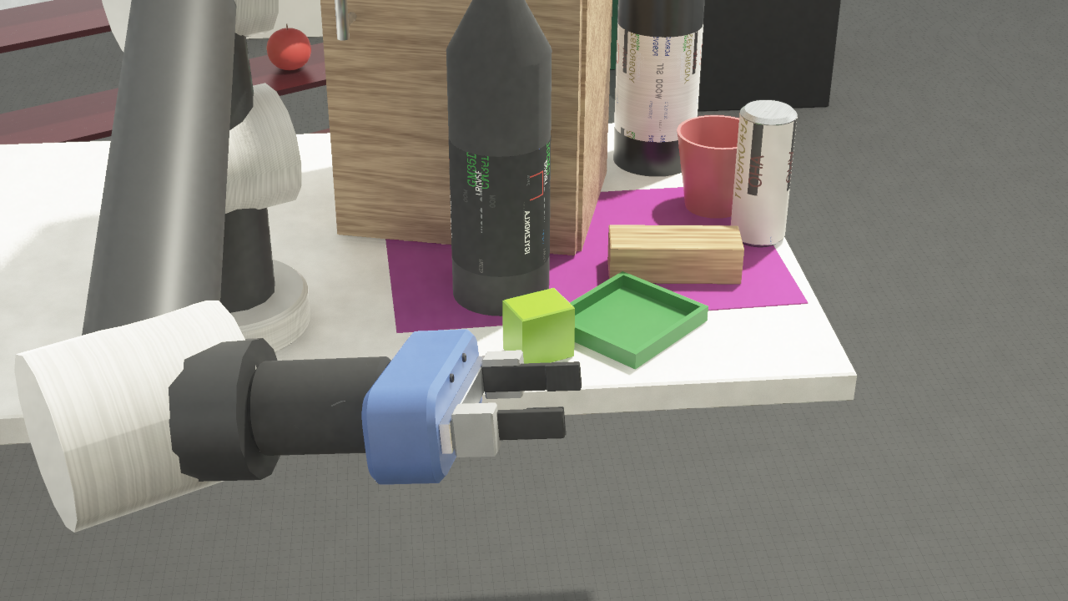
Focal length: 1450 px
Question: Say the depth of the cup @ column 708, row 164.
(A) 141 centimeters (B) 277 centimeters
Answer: A

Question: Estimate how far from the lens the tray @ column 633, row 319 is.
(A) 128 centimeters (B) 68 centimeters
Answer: A

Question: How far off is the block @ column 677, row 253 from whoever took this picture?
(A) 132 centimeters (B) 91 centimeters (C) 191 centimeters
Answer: A

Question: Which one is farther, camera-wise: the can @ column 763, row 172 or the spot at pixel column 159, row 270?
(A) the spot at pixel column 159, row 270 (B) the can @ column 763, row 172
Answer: B

